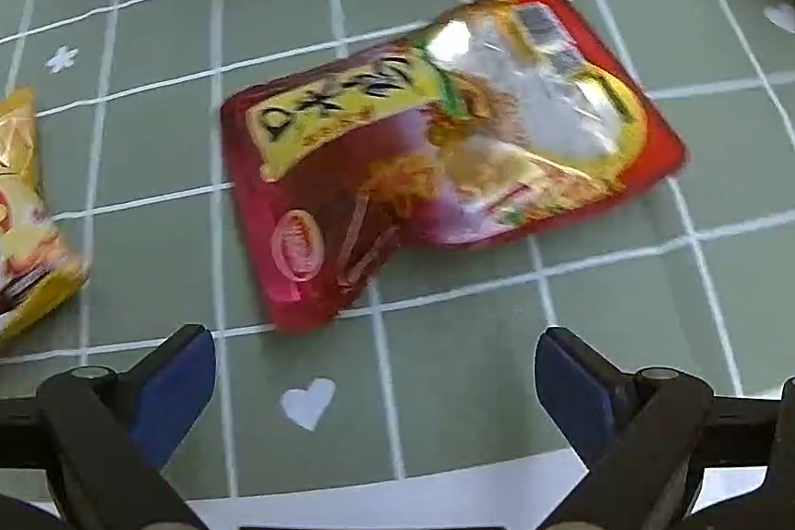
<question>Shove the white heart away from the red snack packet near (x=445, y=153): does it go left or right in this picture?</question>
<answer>left</answer>
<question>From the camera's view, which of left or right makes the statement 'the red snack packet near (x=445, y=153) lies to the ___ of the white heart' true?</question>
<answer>right</answer>
